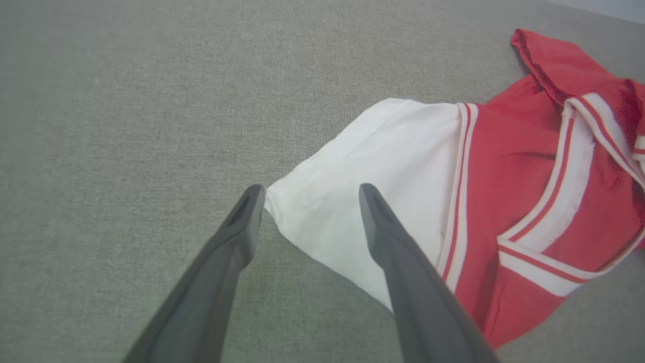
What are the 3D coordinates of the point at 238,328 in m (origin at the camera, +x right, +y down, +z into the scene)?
(-0.045, 0.086, 0.134)

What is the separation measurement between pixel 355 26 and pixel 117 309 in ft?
0.94

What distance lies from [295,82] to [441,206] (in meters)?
0.14

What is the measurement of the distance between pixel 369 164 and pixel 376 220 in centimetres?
8.5

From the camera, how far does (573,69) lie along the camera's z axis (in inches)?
8.72

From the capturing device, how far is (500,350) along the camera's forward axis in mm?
144

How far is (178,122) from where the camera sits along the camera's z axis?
17.4cm

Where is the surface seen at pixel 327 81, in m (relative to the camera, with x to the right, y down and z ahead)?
(0.006, -0.076, 0.203)

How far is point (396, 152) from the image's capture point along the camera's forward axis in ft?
0.55

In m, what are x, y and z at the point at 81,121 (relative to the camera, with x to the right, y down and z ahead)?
(-0.171, -0.037, 0.169)

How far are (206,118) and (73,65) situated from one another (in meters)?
0.13

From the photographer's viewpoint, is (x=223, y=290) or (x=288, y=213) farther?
(x=288, y=213)

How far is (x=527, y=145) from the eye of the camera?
179 millimetres

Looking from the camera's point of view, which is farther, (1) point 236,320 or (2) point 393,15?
(2) point 393,15

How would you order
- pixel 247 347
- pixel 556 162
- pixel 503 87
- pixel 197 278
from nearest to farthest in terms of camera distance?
pixel 197 278 → pixel 247 347 → pixel 556 162 → pixel 503 87

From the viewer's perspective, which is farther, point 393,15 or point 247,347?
point 393,15

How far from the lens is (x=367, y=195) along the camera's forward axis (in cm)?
9.6

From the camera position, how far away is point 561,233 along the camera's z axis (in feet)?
0.50

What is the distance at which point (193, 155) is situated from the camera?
165mm

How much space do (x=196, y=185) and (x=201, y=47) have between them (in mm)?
130

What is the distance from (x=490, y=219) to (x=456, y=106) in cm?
8.1

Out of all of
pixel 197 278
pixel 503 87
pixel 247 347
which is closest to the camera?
pixel 197 278

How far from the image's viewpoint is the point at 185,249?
143 millimetres
